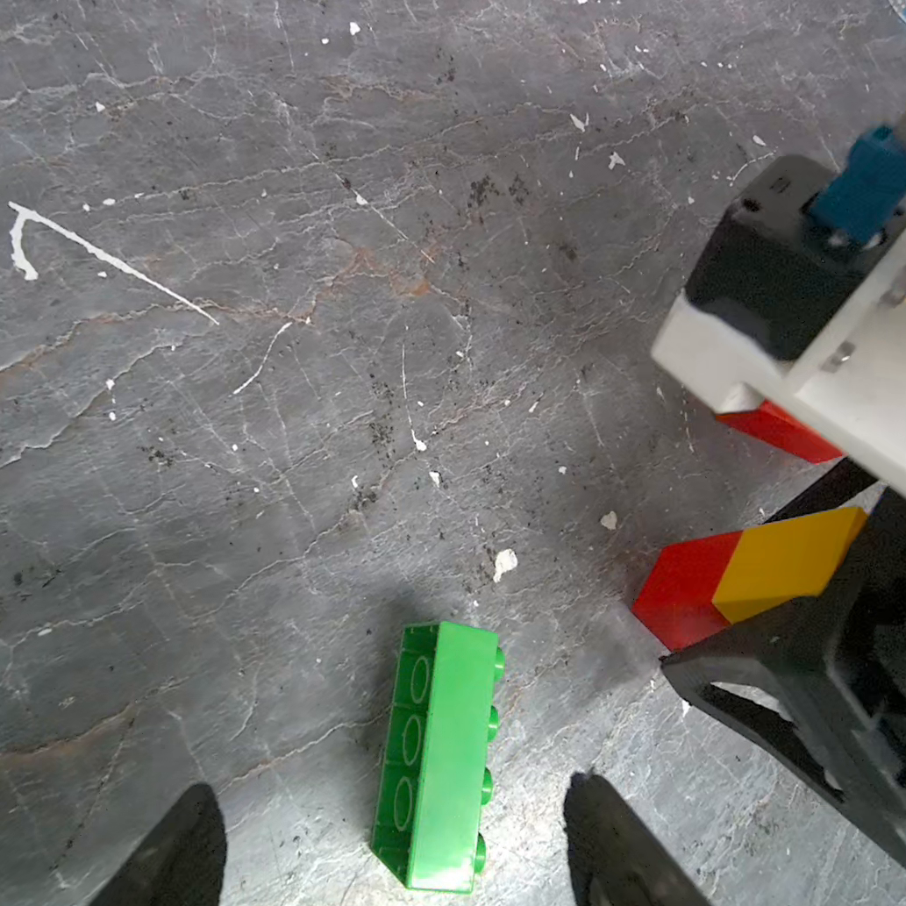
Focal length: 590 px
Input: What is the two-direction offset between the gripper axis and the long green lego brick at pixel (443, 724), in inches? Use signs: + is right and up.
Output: (0.5, -1.4)
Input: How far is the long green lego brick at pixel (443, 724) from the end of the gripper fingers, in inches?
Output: 2.6
